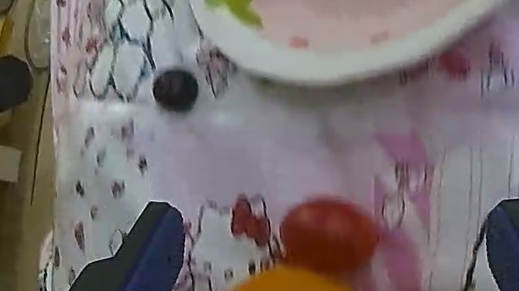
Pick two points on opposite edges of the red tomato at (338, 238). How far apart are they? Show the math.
True size: about 3.8 cm
Opposite edges: (282, 220), (375, 251)
Size in the image = sqrt((375 - 282)^2 + (251 - 220)^2) = 98 px
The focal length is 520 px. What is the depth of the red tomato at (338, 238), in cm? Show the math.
Distance = focal length * true size / size in the image = 520 * 3.8 / 98 = 20.2 cm
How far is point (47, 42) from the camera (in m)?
1.322
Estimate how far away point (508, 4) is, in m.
0.193
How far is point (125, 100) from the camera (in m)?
0.275
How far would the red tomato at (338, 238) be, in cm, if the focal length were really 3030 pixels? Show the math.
Distance = focal length * true size / size in the image = 3030 * 3.8 / 98 = 117.5 cm
